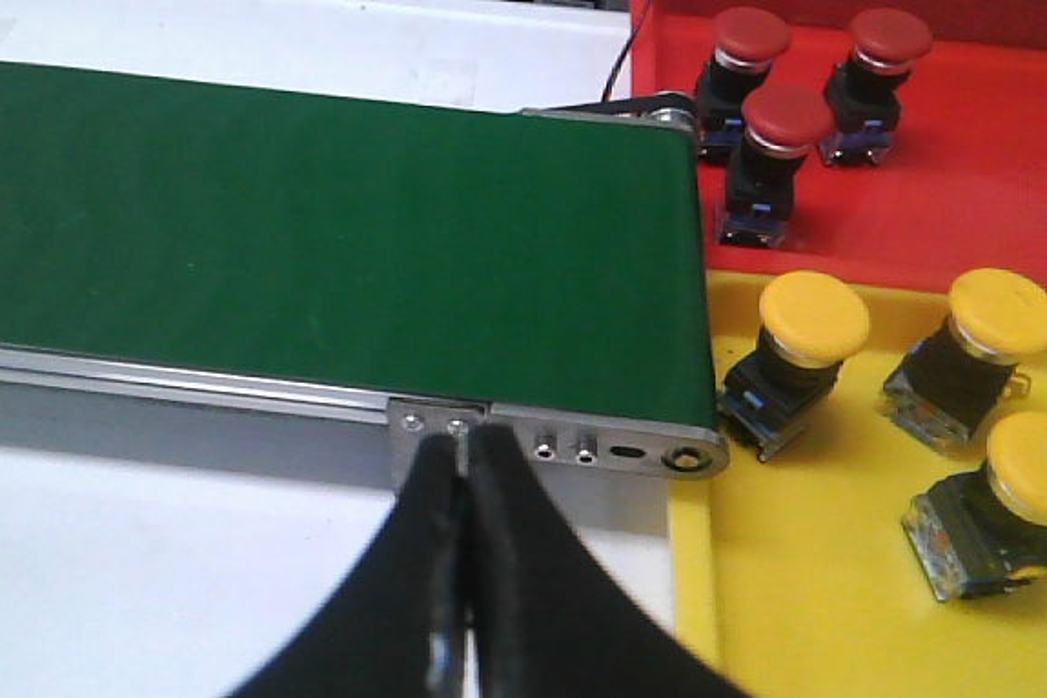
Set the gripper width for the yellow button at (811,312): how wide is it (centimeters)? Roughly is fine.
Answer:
Approximately 4 cm
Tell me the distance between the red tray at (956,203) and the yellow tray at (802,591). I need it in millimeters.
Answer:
Approximately 236 mm
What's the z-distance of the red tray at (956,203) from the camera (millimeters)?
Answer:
Approximately 460 mm
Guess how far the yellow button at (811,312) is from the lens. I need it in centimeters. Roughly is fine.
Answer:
Approximately 31 cm
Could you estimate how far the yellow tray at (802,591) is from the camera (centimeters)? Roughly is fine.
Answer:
Approximately 33 cm
